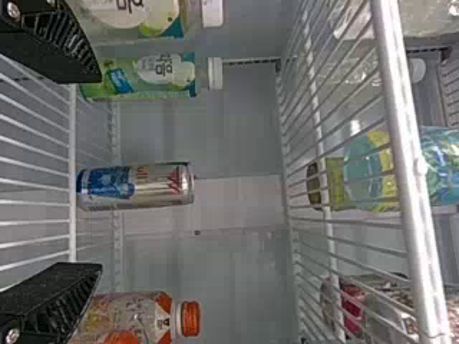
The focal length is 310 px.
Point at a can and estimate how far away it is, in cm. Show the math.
Location: (152, 185)
Endpoints: (76, 191), (192, 182)
Apparent size = √((192 - 76)² + (191 - 182)²) = 116 px
Real size ≈ 13.1 cm
Distance = focal length · real size / apparent size = 310 · 13.1 / 116 = 35.0 cm
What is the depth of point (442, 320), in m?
0.163
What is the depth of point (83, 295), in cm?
14.6
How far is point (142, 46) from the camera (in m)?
0.441
